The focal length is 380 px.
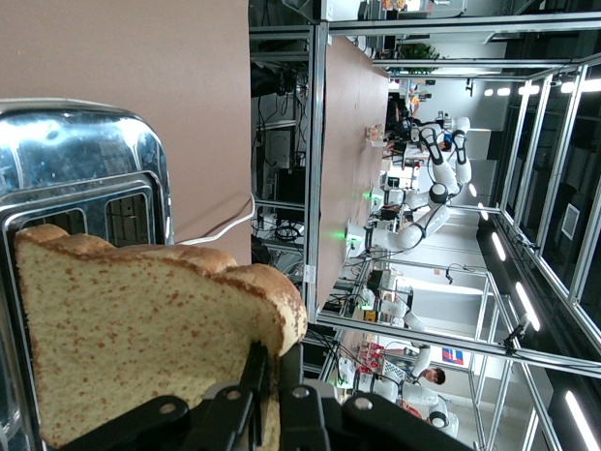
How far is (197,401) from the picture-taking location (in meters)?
0.162

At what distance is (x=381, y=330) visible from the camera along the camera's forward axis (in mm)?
2008

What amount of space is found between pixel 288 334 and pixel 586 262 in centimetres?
211.2

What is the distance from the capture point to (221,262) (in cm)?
15.9

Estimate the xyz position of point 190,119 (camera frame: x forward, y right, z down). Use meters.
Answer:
(0.597, -0.176, -0.170)

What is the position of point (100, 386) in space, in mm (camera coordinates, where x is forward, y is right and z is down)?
(178, -96, 77)

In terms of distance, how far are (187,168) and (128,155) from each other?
0.379 meters

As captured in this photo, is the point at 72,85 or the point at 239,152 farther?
the point at 239,152

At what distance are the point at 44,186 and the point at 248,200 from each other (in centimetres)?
65.6

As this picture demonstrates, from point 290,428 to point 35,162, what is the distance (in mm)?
173

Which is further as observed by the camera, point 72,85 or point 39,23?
point 72,85

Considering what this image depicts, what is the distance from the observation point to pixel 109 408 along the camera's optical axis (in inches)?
7.04

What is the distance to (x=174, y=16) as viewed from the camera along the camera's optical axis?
0.535 m

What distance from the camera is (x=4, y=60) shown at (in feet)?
1.071

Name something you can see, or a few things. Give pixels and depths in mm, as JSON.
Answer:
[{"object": "bread", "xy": [134, 322], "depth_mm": 163}]

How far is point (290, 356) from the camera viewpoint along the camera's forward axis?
144 millimetres

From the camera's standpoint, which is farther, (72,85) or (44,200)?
(72,85)

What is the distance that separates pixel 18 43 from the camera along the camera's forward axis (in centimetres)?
33.6
